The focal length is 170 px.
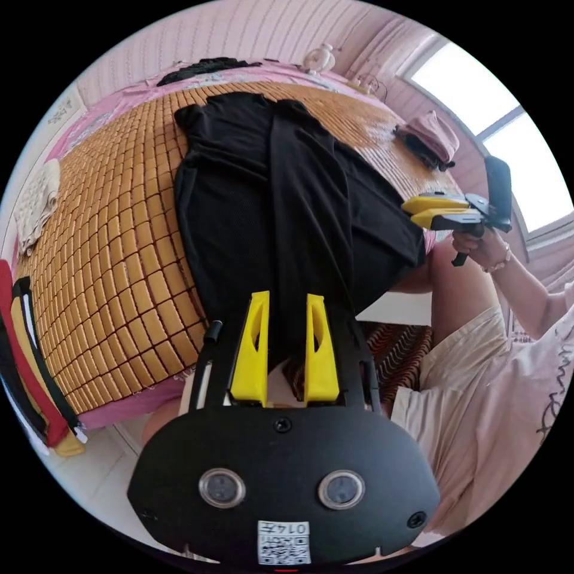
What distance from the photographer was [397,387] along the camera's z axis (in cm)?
29.1

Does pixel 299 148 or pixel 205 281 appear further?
pixel 299 148

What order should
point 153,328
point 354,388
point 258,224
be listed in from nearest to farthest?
point 354,388 < point 153,328 < point 258,224

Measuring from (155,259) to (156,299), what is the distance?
5.9 centimetres

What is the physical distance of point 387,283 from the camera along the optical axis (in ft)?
1.068

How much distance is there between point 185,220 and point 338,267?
0.243 meters

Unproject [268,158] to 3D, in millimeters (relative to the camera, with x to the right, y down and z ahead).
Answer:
(-40, -258, 262)

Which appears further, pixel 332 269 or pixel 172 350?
pixel 332 269

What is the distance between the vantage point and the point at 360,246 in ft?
0.935

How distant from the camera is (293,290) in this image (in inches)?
9.34

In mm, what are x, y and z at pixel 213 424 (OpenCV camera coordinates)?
(-26, 45, 43)

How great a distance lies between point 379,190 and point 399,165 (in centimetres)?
28.0

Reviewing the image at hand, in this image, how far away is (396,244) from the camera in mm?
308

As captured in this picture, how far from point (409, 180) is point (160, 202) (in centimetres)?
70.6

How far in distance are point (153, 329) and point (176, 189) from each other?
20.9 cm

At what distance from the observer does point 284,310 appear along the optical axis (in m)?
0.230

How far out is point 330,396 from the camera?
0.196ft

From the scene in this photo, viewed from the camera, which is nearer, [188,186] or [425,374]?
[188,186]

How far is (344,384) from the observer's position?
0.063 metres

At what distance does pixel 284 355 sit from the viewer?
0.765 ft

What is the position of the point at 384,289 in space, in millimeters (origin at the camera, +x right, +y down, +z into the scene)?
(202, -7, 324)

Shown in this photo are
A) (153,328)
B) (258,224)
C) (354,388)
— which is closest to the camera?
(354,388)

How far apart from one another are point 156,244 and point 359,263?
1.091ft
